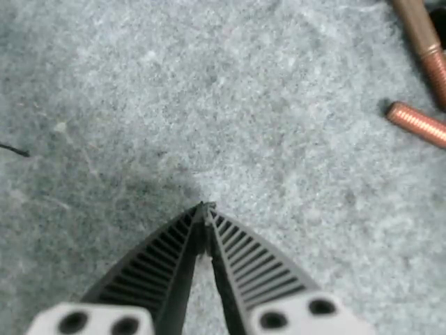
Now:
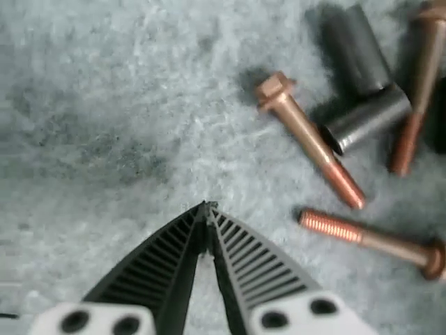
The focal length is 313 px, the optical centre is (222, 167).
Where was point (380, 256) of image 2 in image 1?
out of view
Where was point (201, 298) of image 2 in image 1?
[253, 186]
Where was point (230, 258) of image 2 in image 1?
on the gripper
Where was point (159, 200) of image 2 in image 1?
[236, 61]
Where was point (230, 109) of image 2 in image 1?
out of view
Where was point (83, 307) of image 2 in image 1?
on the gripper
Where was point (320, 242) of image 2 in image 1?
[406, 147]
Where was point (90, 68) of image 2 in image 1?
out of view
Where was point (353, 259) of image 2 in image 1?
[440, 176]
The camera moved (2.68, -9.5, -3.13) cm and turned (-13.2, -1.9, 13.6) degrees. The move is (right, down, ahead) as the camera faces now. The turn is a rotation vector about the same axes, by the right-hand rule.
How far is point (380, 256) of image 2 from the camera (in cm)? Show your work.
Match in image 1: out of view, so can't triangulate
Depth by eye: about 15.6 cm
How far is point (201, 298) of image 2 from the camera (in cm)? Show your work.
Match in image 1: (253, 186)
Lens distortion: small
Corrected for the turn = (253, 186) rotated by (13.2, 1.9, -13.6) degrees = (259, 105)
Shift in y = 105 - 298 = -193 px
Pixels from centre = 105 - 167 = -62 px
Depth = (focal length * move down - pixels from centre * move ahead) / shift = (313 * (-9.5) - (-62) * (-3.13)) / (-193) = (-2973.5 - 194.06) / (-193) = -3167.56 / (-193) = 16.4 cm
